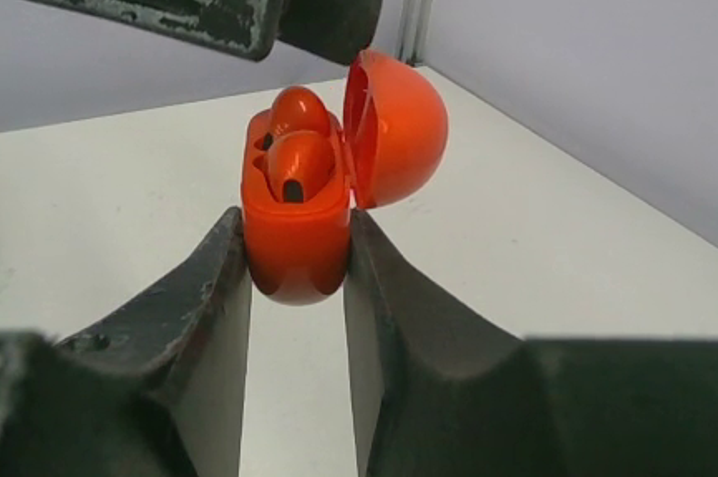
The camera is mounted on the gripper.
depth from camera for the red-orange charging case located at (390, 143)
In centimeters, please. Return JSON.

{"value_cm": 11.1}

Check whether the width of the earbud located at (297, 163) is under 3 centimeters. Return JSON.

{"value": true}

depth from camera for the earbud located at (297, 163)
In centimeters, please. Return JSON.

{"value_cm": 11.6}

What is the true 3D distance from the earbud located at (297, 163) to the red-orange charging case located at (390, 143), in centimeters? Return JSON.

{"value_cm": 1.7}

